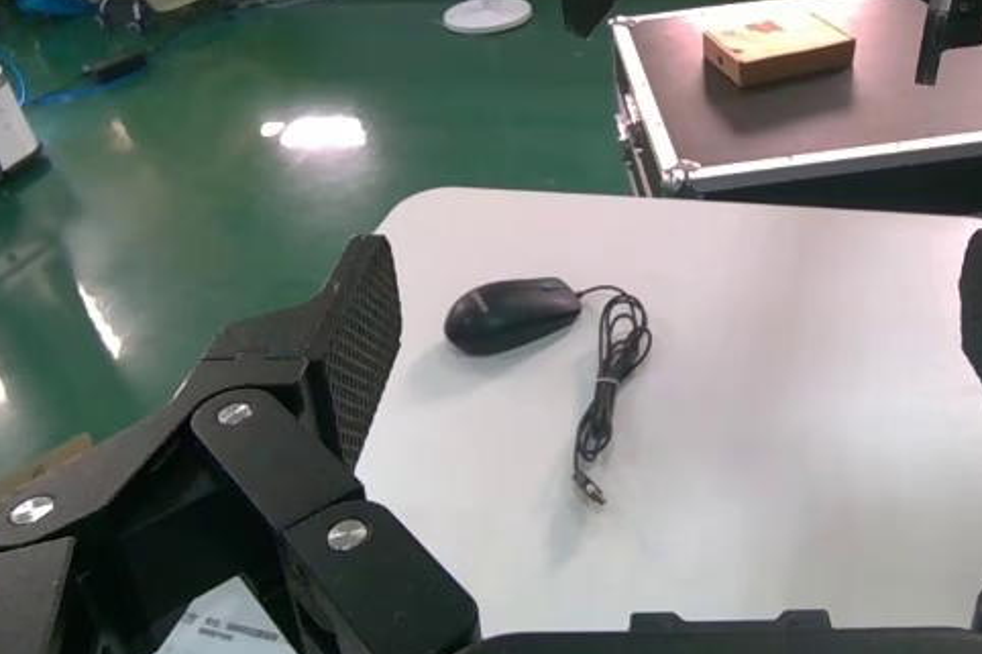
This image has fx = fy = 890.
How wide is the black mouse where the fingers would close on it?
53 mm.
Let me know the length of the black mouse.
107 mm.
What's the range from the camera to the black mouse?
687 mm.
